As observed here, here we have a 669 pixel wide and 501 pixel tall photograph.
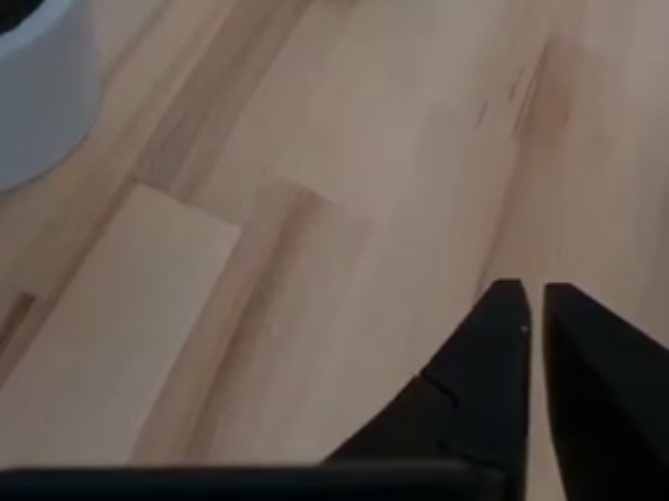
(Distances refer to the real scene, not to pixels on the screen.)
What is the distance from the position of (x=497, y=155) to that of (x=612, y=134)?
0.215 feet

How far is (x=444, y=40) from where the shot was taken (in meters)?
0.34

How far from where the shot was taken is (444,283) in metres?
0.30

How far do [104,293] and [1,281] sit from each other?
32 millimetres

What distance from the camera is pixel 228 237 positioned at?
287 mm

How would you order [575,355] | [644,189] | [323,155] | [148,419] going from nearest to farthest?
1. [575,355]
2. [148,419]
3. [323,155]
4. [644,189]

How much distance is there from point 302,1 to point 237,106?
0.213 ft

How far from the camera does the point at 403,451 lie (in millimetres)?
62

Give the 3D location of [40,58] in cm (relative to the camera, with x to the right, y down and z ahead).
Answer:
(-8.4, -5.6, 23.0)

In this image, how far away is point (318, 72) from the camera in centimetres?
32.2

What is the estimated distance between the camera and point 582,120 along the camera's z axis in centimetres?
34.2

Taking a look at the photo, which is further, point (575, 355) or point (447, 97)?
point (447, 97)

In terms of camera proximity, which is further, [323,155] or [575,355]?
[323,155]

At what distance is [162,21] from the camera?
1.040 ft

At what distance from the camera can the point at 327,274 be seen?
28.9 centimetres

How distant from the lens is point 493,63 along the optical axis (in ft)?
1.13

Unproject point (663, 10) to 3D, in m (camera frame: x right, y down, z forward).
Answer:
(0.183, -0.134, 0.384)

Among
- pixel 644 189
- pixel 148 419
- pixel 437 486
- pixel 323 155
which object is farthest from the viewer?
pixel 644 189

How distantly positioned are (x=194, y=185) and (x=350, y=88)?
8.0 centimetres

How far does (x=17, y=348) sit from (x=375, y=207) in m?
0.13

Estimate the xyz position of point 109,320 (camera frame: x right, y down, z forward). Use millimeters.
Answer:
(-74, 23, 269)

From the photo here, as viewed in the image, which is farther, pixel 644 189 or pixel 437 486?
pixel 644 189

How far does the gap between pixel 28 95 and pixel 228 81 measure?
9.1 centimetres
